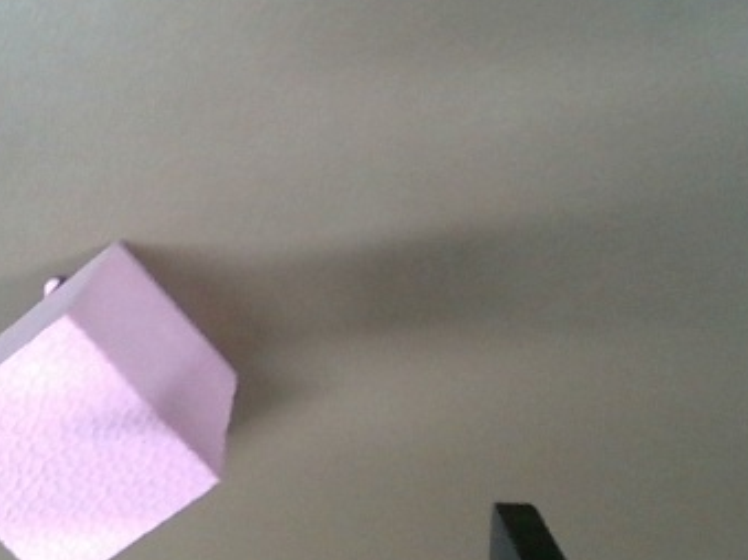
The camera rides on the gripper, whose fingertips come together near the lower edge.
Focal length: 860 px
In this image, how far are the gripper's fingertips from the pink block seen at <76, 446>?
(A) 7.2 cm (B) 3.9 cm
(A)
